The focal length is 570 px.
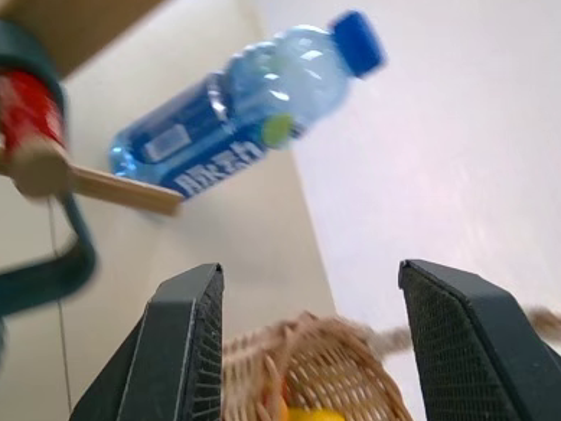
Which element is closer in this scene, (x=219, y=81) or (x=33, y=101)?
(x=33, y=101)

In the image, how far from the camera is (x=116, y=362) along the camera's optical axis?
0.068m

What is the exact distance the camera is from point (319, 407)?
0.400m

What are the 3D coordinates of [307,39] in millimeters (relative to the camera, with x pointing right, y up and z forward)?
(15, 97, 334)

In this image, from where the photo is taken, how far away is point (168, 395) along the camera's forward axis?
6.3 cm

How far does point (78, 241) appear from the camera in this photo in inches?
5.91

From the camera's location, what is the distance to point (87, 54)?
0.139 m

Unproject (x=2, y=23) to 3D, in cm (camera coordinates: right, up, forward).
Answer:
(-6.1, 4.1, 12.5)

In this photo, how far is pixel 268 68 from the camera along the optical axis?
34.0 cm

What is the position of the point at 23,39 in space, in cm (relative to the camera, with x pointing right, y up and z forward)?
(-5.8, 3.8, 12.8)

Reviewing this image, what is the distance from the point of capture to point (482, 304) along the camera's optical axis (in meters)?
0.075

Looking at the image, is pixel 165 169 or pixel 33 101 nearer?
pixel 33 101

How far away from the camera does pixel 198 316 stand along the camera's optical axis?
0.075 metres

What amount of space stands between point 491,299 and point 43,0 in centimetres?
11.3

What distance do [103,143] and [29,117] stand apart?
1.038 ft

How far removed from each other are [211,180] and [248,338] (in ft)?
0.354

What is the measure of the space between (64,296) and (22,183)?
2.04 inches

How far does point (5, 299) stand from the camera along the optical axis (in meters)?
0.147

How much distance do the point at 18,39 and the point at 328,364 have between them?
31.5 centimetres
